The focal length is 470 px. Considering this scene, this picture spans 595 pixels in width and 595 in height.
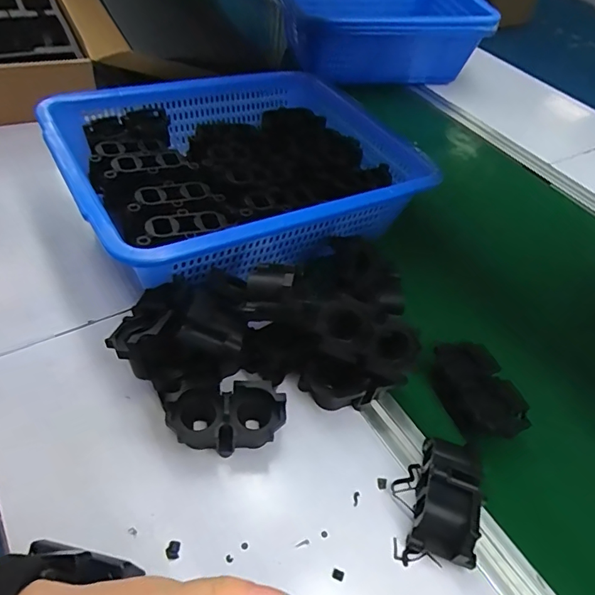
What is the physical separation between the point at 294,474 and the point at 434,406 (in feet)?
0.549

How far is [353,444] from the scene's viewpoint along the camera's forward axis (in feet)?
1.405

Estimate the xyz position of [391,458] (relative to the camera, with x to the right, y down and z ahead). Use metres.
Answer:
(0.085, 0.145, 0.421)

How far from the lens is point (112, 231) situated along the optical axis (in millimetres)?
387

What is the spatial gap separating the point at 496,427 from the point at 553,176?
54.5 cm

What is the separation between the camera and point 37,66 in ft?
2.073

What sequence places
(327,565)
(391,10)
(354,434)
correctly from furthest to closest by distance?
(391,10) > (354,434) > (327,565)

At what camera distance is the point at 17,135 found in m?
0.666

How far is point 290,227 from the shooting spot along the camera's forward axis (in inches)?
18.06

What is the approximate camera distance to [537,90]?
0.996m

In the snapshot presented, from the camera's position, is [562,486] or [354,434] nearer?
[354,434]

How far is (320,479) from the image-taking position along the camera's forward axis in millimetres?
402

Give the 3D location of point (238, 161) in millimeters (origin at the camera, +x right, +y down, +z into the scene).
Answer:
(-67, -155, 538)

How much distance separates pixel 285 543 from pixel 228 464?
0.080 meters

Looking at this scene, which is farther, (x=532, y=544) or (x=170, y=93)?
(x=532, y=544)

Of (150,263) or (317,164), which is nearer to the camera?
(150,263)

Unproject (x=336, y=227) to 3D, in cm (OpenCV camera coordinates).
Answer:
(4.4, -7.8, 52.7)

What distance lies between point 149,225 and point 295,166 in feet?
0.634

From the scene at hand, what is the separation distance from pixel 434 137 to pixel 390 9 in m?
0.322

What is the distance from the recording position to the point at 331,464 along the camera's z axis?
41.2 cm

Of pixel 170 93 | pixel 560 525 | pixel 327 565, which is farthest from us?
pixel 560 525

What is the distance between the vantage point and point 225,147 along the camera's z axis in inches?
21.80

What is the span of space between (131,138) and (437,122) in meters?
0.710
